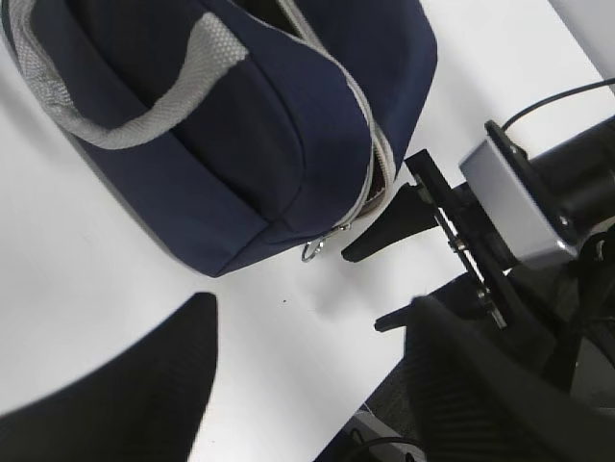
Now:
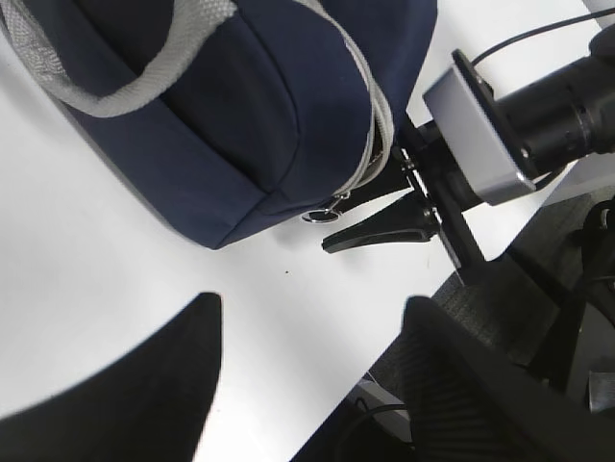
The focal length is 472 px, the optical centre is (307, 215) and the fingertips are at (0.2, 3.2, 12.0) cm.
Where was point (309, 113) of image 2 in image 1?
[315, 148]
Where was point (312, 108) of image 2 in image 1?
[318, 144]
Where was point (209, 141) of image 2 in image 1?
[214, 173]
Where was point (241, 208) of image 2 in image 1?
[243, 237]
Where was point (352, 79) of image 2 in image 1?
[353, 115]
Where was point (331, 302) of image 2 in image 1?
[328, 333]
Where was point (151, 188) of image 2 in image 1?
[153, 215]
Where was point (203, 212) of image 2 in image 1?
[204, 240]
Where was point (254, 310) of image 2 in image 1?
[251, 339]
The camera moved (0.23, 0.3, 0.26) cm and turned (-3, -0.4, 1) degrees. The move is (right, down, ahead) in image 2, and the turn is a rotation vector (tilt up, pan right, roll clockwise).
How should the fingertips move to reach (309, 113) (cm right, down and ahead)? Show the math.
In image 1: (315, 148)
Lens distortion: small
Without the rotation = (315, 148) rotated by (3, 0.4, -1) degrees = (317, 122)
Shift in y = 122 - 113 = 9 px, too small to triangulate
Depth ≈ 17.4 cm
Right of the camera = (x - centre x) * depth / focal length = (309 - 307) * 17.4 / 472 = 0.1 cm
Down from the camera = (y - centre y) * depth / focal length = (113 - 215) * 17.4 / 472 = -3.8 cm
Offset = (right, down, depth) - fingertips = (0.1, -3.8, 17.4) - (0.2, 3.2, 12.0) = (-0.1, -7.0, 5.4) cm
Is that point where the fingertips would close? no
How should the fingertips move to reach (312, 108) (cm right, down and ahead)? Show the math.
In image 1: (318, 144)
Lens distortion: small
Without the rotation = (318, 144) rotated by (3, 0.4, -1) degrees = (320, 118)
Shift in y = 118 - 108 = 10 px
Pixels from centre = 118 - 215 = -97 px
Depth = (focal length * move down - pixels from centre * move ahead) / shift = (472 * 0.3 - (-97) * 0.26) / 10 = (141.6 - (-25.22)) / 10 = 166.82 / 10 = 16.7 cm
Right of the camera = (x - centre x) * depth / focal length = (312 - 307) * 16.7 / 472 = 0.2 cm
Down from the camera = (y - centre y) * depth / focal length = (108 - 215) * 16.7 / 472 = -3.8 cm
Offset = (right, down, depth) - fingertips = (0.2, -3.8, 16.7) - (0.2, 3.2, 12.0) = (0.0, -7.0, 4.7) cm
Is that point where the fingertips would close? no
